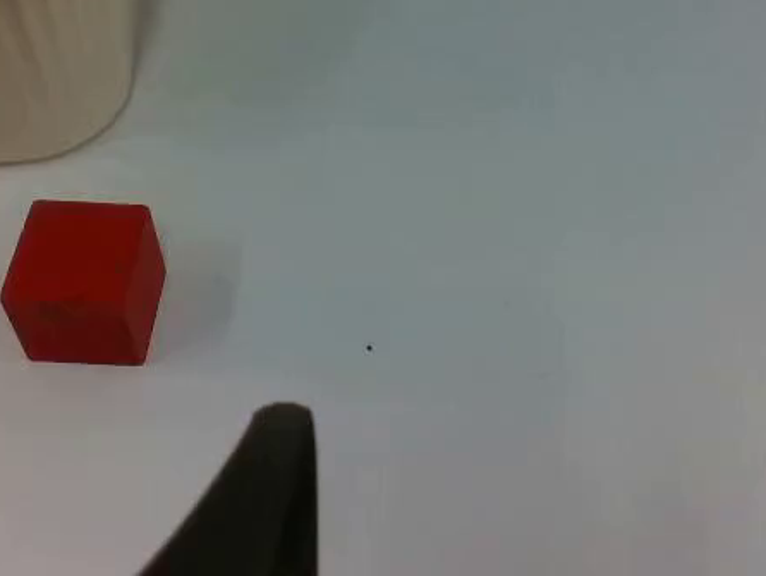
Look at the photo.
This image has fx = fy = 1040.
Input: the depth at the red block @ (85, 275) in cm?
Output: Looks like 40.8 centimeters.
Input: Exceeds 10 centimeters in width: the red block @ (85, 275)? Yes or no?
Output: No
